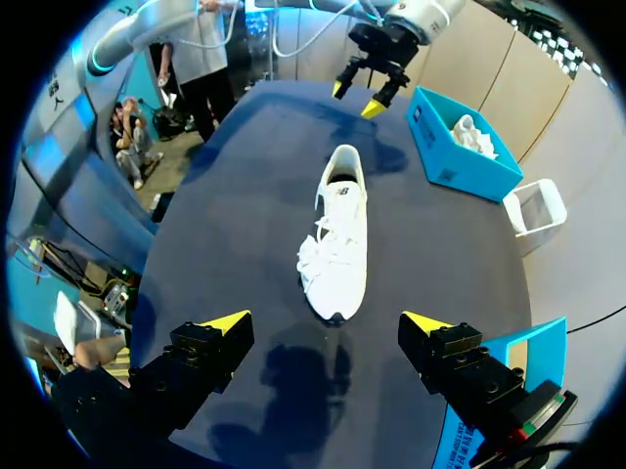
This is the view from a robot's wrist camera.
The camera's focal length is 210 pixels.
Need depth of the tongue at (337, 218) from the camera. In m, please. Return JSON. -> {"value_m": 0.293}
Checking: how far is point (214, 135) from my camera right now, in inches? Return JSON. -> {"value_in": 20.1}
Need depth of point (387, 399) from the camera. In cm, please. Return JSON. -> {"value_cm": 25.9}
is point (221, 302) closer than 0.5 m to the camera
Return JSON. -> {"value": true}
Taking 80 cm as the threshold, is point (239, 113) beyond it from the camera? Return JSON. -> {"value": false}
